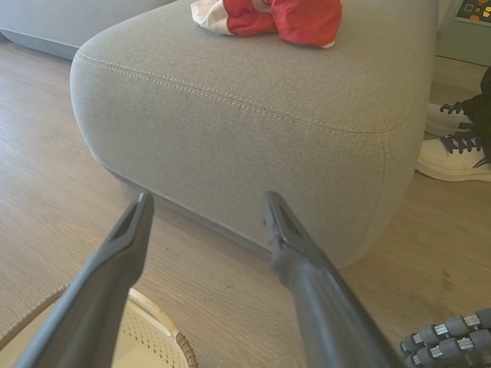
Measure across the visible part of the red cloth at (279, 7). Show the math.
Real size ≈ 15.1 cm
Edges: (225, 7), (341, 7)
Size in the image = 341 − 225 = 116 px
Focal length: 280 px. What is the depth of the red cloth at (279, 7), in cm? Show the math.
Distance from the camera = focal length × real size ÷ size in the image = 280 × 15.1 ÷ 116 = 36.4 cm
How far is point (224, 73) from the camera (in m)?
0.361
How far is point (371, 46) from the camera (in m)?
0.382
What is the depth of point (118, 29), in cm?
47.9
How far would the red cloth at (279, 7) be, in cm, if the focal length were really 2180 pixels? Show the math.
Distance from the camera = focal length × real size ÷ size in the image = 2180 × 15.1 ÷ 116 = 283.8 cm
